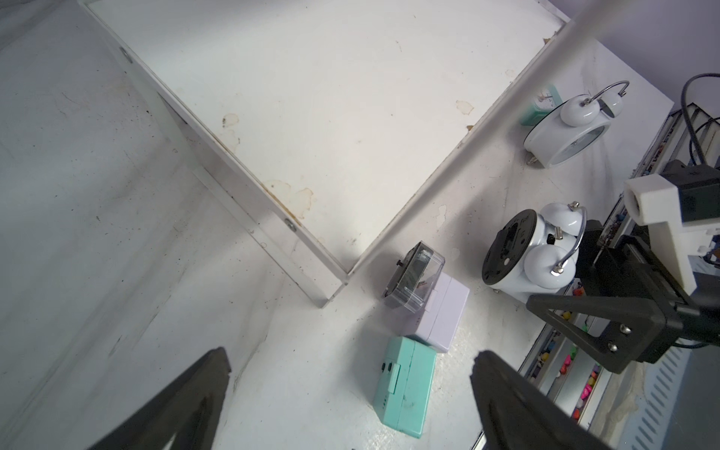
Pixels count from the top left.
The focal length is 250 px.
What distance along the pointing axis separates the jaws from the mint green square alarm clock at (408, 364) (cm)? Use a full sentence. The fingertips would draw level with the mint green square alarm clock at (408, 364) after a forward move of 6.9 centimetres.
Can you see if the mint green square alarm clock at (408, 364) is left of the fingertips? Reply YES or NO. NO
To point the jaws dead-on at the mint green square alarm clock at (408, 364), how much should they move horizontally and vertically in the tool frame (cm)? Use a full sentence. In gripper coordinates, pointing the fingers straight at the mint green square alarm clock at (408, 364) calls for a shift of 4.3 centimetres right and 9.7 centimetres down.
